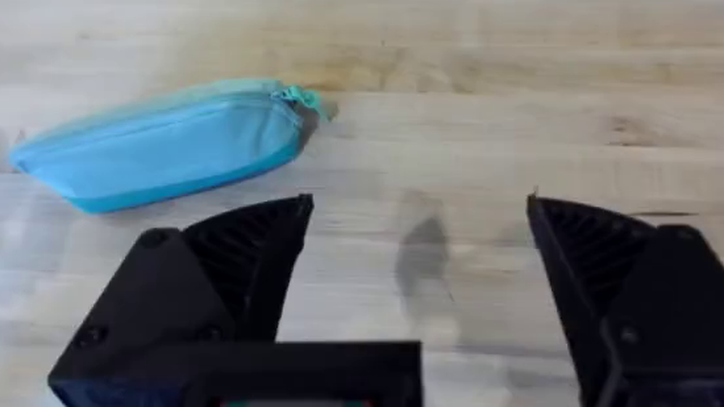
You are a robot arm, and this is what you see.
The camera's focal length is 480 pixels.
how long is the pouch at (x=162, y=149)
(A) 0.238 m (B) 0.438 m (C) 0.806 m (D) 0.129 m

A

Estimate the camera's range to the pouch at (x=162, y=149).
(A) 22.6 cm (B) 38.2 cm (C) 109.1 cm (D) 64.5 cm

B

